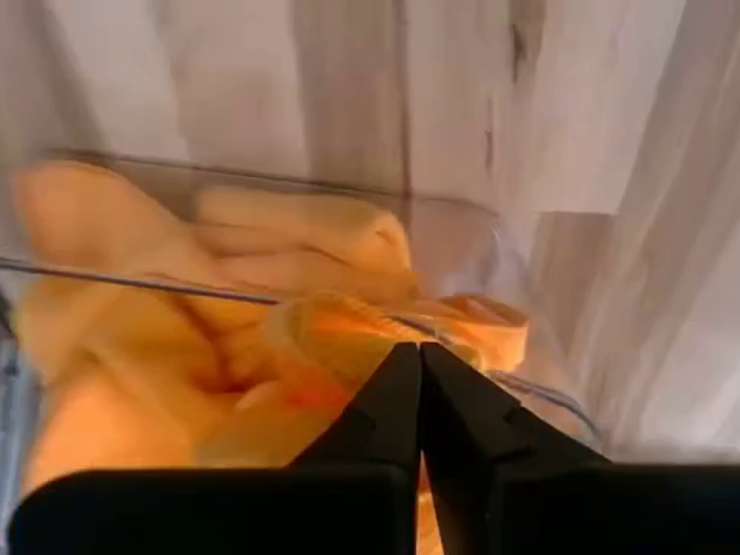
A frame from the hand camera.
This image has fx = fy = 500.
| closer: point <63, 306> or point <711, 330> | point <63, 306> |
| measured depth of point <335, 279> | 7.8in |
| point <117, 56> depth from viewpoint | 7.5in |
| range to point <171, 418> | 6.7in |
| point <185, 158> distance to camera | 8.4in |
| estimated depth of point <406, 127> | 7.7in |
